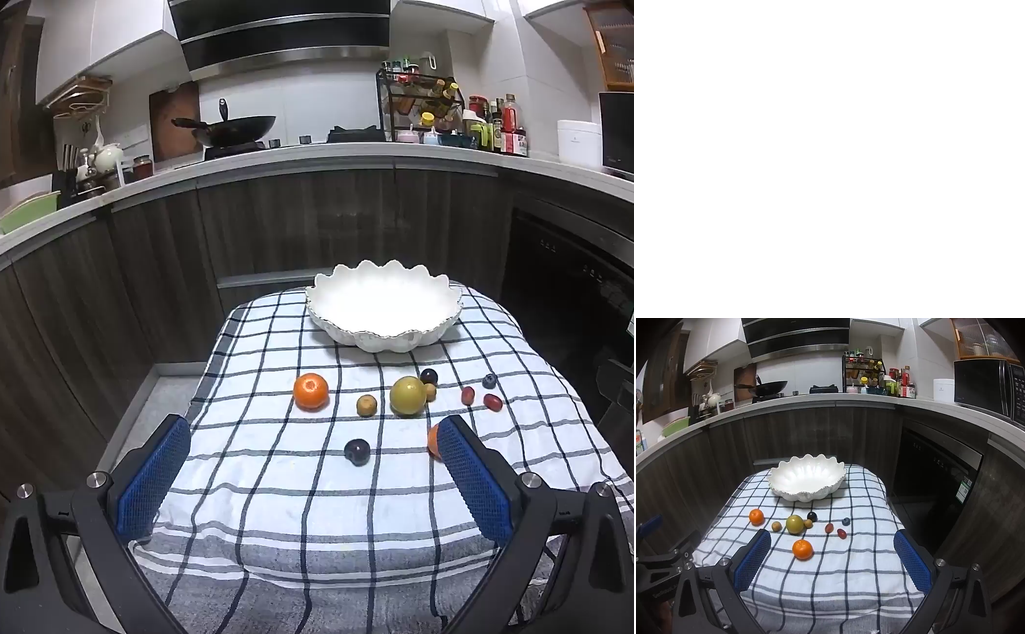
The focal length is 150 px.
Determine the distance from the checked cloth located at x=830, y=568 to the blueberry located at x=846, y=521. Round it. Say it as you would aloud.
Five inches

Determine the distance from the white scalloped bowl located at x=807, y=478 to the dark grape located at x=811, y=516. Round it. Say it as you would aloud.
Nine inches

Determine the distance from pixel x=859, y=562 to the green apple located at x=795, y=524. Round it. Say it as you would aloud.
Seven inches

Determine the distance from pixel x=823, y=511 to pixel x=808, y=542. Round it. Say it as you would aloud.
Six inches

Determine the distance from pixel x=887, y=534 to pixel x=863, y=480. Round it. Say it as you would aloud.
Ten inches

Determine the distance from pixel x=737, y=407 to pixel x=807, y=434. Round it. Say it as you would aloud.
Forty inches

